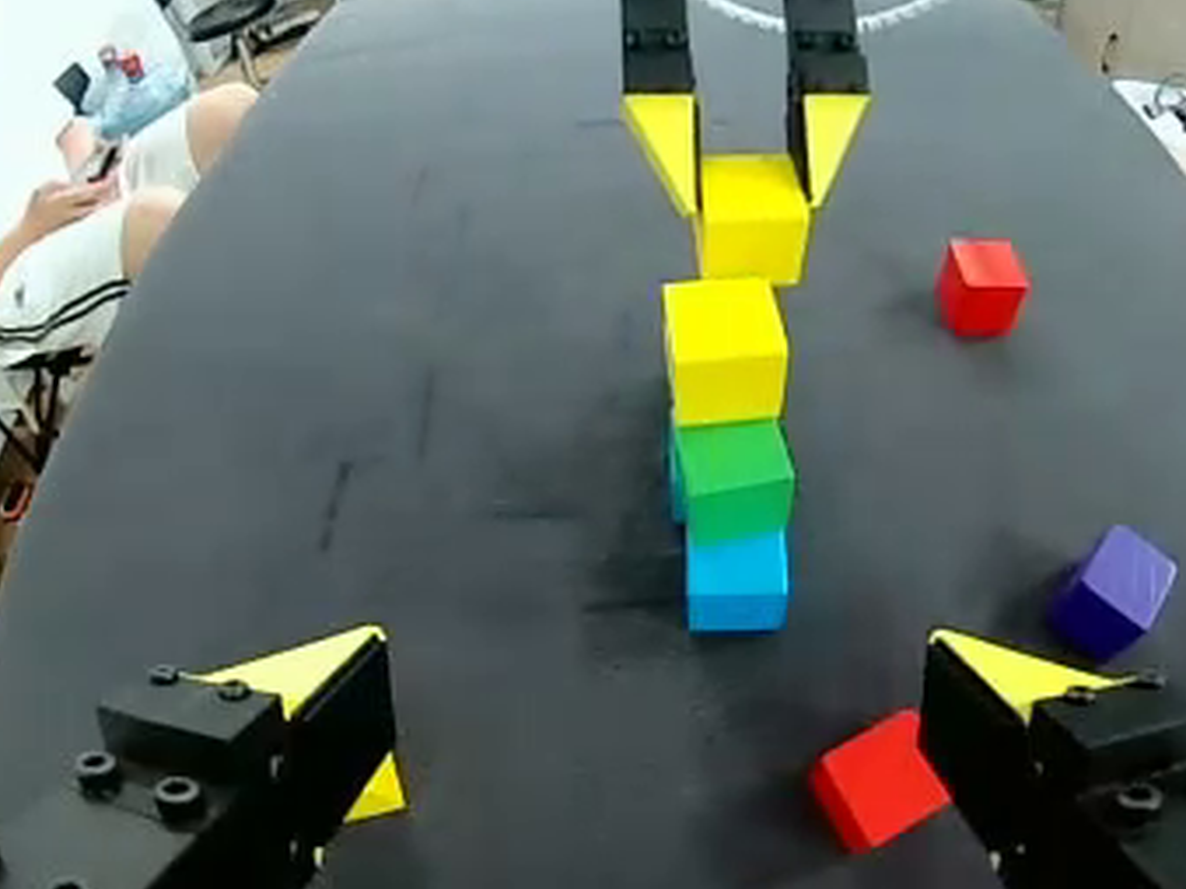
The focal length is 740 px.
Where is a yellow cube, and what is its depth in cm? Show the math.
Location: (725, 341)
Edges: (725, 281), (725, 421)
Size in pixels = 421 - 281 = 140 px
True size ≈ 3.9 cm
Distance = focal length · true size / size in pixels = 740 · 3.9 / 140 = 20.6 cm
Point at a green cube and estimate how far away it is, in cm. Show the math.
Location: (732, 463)
Edges: (682, 486), (793, 475)
Size in pixels = √((793 - 682)² + (486 - 475)²) = 112 px
True size ≈ 3.1 cm
Distance = focal length · true size / size in pixels = 740 · 3.1 / 112 = 20.5 cm
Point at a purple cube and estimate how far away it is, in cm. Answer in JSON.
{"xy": [1103, 610], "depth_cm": 19.7}
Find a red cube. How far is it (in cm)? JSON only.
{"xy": [981, 278], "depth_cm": 29.0}
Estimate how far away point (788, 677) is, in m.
0.219
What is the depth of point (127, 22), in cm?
180.8
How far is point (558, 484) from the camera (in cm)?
27.2
